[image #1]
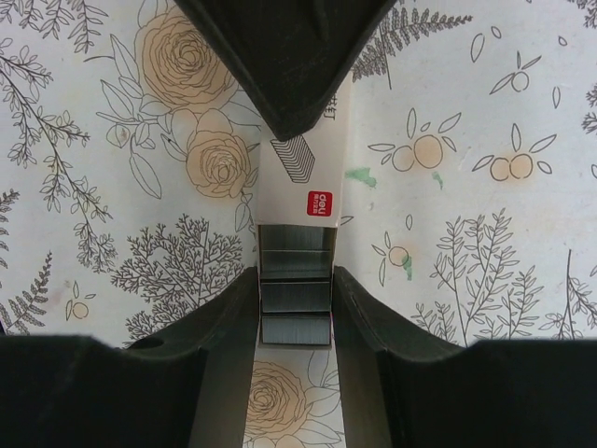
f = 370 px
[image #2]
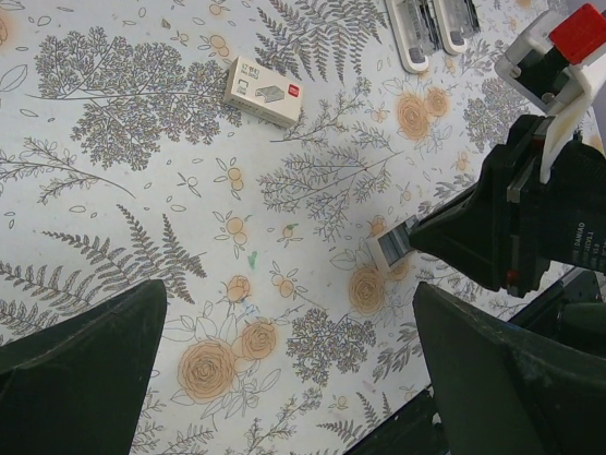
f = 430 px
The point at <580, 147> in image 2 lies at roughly 24.3 cm from the camera.
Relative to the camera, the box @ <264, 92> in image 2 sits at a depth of 30.6 cm.
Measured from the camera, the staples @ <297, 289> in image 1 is 13.8 cm away.
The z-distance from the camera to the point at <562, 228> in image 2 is 23.8 cm.
